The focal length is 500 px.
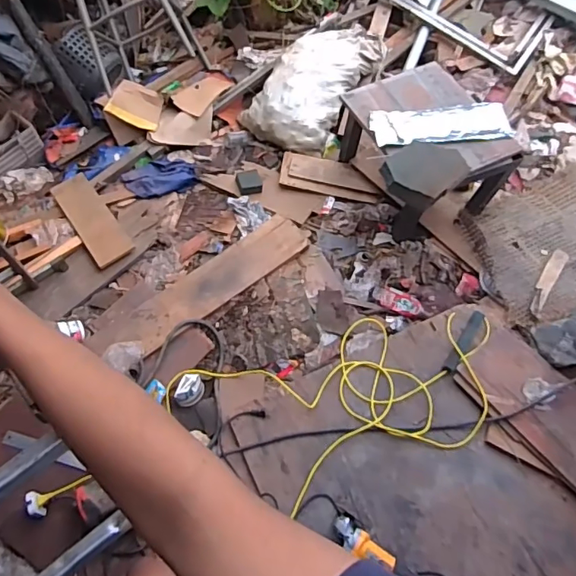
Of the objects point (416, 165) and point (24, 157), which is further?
point (24, 157)

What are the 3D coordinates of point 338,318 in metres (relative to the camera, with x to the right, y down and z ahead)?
(0.165, 0.099, 1.780)

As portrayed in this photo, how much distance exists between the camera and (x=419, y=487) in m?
1.534

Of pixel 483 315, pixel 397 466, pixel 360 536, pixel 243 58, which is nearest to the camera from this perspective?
pixel 360 536

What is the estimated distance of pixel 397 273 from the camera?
1875 millimetres

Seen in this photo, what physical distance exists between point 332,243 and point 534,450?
3.020ft

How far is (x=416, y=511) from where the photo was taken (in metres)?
1.500

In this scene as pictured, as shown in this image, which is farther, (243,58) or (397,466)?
(243,58)

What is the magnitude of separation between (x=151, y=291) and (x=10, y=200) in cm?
76.9

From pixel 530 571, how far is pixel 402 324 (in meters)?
0.741

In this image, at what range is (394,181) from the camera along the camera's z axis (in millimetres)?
1594

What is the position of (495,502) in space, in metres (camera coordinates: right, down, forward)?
(0.567, 0.591, 1.518)

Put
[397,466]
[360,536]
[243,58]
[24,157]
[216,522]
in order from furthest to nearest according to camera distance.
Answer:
[243,58] → [24,157] → [397,466] → [360,536] → [216,522]

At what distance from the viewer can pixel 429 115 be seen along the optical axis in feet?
5.790

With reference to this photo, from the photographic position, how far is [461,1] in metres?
2.444

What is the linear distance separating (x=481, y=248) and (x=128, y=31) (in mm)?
1917

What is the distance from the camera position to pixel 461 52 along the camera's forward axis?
7.949 ft

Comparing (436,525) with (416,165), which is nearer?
(436,525)

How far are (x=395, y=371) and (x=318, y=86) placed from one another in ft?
3.870

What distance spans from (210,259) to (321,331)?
0.505m

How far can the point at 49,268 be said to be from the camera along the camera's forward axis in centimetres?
180.9

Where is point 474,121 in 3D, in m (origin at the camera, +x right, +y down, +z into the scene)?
(0.629, -0.577, 1.745)

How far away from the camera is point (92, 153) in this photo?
2.115m
